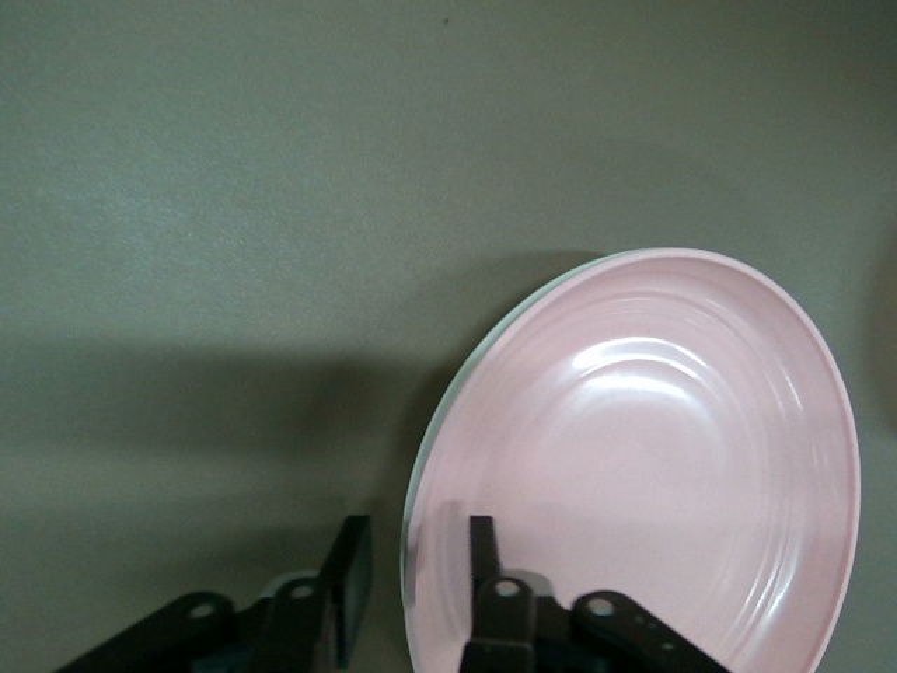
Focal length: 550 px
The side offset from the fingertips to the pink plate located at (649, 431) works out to 9 cm right.
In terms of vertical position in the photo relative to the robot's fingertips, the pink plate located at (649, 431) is further up.
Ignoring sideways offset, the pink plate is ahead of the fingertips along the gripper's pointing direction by 4 cm.
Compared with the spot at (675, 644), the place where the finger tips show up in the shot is higher.
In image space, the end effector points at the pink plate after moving up.
